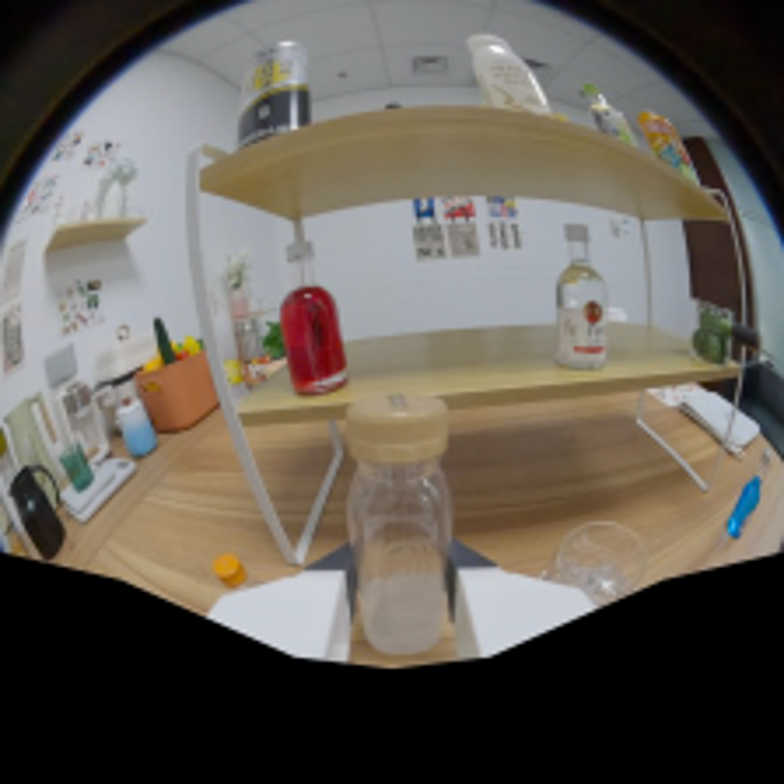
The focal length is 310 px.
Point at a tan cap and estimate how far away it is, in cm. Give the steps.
Pixel: (386, 428)
Edge pixels: (348, 430), (446, 430)
Span in pixels = 446 - 348 = 98 px
Physical span ≈ 2.9 cm
Depth = focal length · physical span / span in pixels = 310 · 2.9 / 98 = 9.2 cm
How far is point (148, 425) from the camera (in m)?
0.481
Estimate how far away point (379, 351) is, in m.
0.286
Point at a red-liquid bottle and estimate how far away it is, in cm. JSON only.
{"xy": [309, 313], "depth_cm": 17.5}
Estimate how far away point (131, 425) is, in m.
0.436
